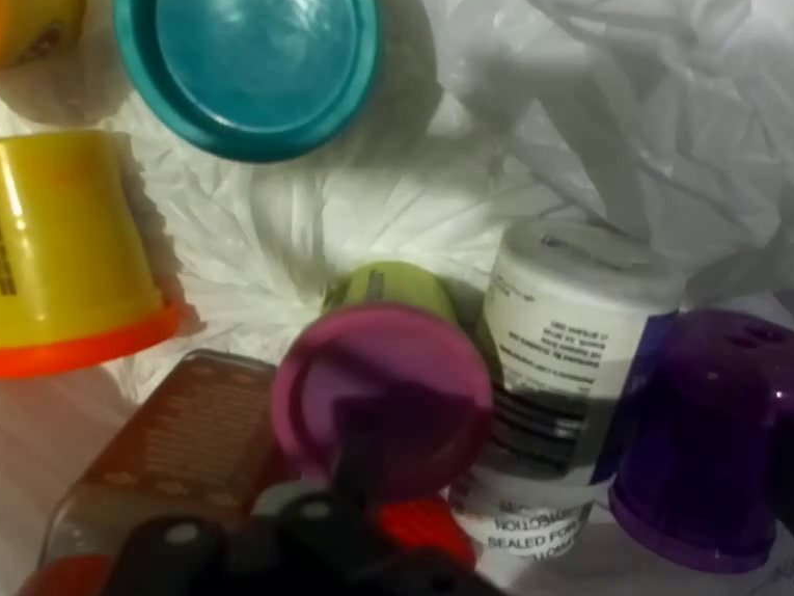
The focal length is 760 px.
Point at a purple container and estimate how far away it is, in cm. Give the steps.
Position in the image: (744, 373)
Opposite edges: (680, 563), (768, 322)
Size in the image = √((768 - 680)² + (563 - 322)²) = 257 px
True size ≈ 6.8 cm
Depth = focal length × true size / size in the image = 760 × 6.8 / 257 = 20.1 cm
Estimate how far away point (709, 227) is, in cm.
17.9
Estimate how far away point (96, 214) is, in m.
0.187
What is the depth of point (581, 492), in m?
0.194
